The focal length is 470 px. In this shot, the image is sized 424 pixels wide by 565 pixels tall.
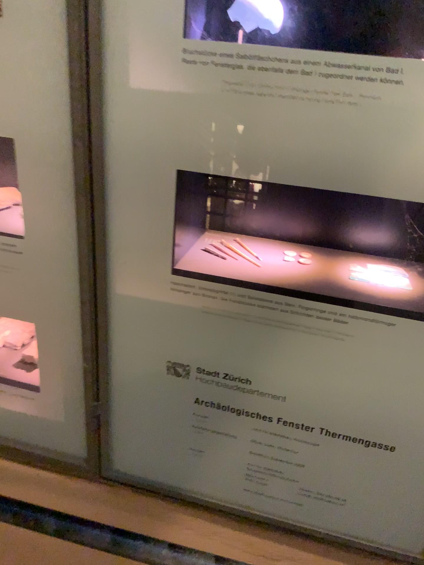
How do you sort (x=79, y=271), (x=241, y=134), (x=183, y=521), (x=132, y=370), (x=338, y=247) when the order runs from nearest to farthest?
(x=241, y=134), (x=79, y=271), (x=132, y=370), (x=338, y=247), (x=183, y=521)

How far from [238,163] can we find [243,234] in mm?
295

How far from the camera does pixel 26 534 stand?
104 centimetres

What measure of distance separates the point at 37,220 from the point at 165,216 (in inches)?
8.4

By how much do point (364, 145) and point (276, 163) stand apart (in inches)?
4.1

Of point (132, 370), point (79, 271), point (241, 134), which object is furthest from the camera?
point (132, 370)

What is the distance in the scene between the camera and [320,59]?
512mm

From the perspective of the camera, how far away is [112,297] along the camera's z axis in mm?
717

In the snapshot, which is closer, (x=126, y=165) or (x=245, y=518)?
(x=126, y=165)

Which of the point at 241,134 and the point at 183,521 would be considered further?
the point at 183,521

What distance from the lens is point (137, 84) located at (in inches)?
22.4

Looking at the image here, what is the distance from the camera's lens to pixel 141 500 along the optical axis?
901 mm

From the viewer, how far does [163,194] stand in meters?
0.63

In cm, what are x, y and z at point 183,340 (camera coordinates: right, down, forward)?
(-4, 10, 73)

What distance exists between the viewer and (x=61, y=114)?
2.09 ft

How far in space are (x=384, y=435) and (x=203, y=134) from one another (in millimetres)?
505

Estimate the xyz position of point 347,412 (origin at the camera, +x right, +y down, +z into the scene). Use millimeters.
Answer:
(202, 203, 701)

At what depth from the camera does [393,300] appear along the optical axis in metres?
0.67

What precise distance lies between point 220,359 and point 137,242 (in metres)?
0.22

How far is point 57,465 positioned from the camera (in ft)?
3.01

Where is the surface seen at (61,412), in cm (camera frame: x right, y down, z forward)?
(-27, 25, 86)

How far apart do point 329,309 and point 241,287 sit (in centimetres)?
13

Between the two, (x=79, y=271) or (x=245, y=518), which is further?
(x=245, y=518)
